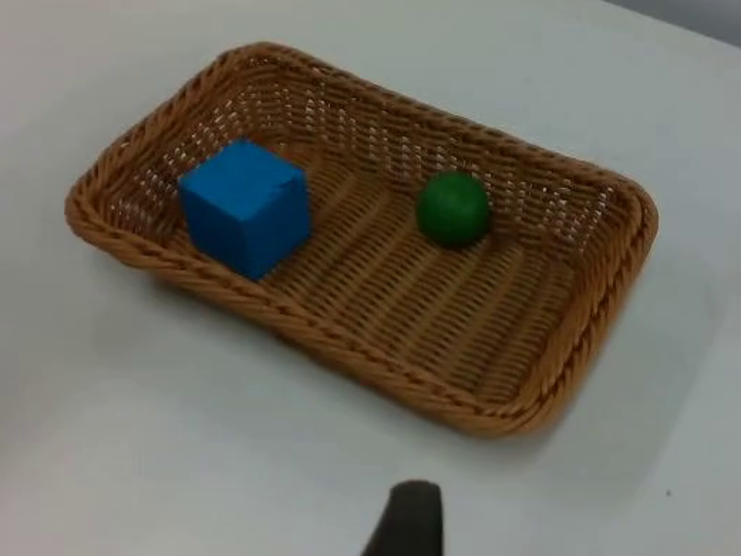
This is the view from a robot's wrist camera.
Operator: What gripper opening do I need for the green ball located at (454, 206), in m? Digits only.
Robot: 0.044
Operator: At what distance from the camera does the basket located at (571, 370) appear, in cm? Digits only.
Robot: 40.4
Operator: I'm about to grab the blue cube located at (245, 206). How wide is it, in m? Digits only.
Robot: 0.076
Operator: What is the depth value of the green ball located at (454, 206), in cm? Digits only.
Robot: 50.6
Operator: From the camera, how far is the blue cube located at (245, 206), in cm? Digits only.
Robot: 46.7
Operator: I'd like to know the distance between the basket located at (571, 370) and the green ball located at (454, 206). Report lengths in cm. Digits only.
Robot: 14.4
